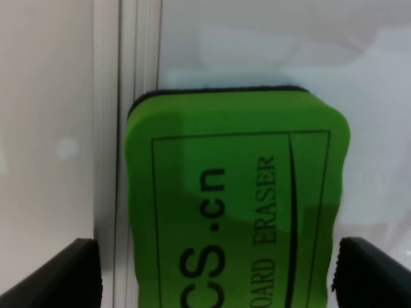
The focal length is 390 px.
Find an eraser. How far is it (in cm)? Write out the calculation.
Position in the image: (234, 205)
Endpoints: (127, 197), (340, 197)
Apparent size = 340 - 127 = 213 px
True size: about 5.7 cm
Distance = focal length * true size / apparent size = 390 * 5.7 / 213 = 10.4 cm
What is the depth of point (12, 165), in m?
0.114
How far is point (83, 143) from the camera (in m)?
0.113
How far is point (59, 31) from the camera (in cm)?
10.0
